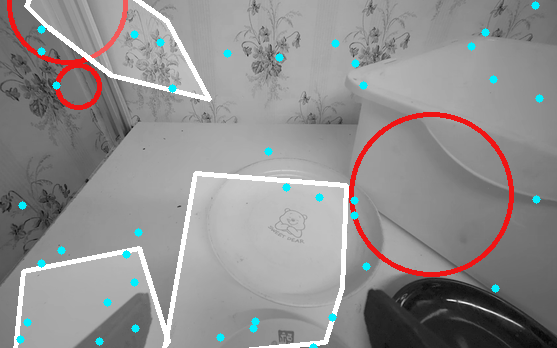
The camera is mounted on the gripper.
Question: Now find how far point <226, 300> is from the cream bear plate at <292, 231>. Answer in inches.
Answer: 4.2 inches

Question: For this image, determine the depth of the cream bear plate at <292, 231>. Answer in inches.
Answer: 10.8 inches

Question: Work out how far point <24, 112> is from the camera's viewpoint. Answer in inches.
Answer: 11.1 inches

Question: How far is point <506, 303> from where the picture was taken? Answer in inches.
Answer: 8.2 inches

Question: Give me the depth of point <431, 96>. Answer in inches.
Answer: 16.4 inches

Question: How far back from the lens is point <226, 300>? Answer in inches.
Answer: 8.3 inches

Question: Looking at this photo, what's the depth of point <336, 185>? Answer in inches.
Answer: 12.5 inches

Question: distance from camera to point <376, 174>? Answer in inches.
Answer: 10.8 inches

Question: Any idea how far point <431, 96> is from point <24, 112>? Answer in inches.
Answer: 25.3 inches

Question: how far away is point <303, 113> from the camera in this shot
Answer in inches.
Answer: 19.7 inches

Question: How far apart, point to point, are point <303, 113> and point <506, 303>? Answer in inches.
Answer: 15.7 inches

